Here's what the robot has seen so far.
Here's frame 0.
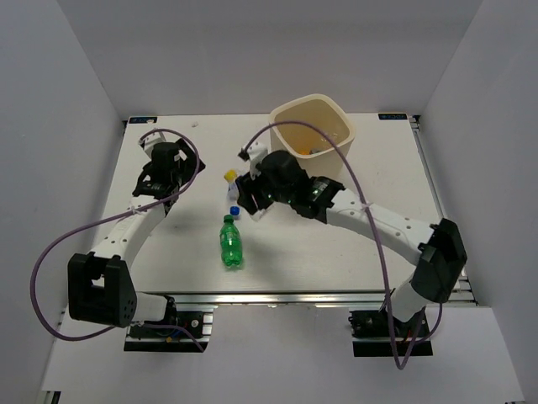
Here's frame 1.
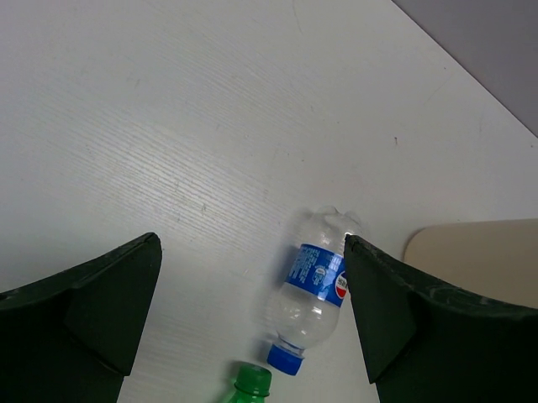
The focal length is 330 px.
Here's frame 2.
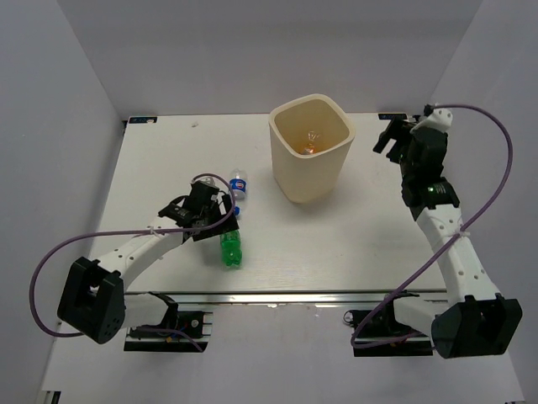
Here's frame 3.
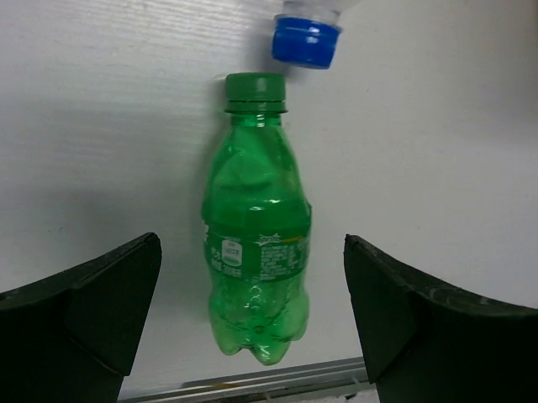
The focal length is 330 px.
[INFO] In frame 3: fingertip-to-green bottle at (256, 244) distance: 1.1 cm
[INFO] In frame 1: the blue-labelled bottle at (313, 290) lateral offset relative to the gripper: 5.0 cm right
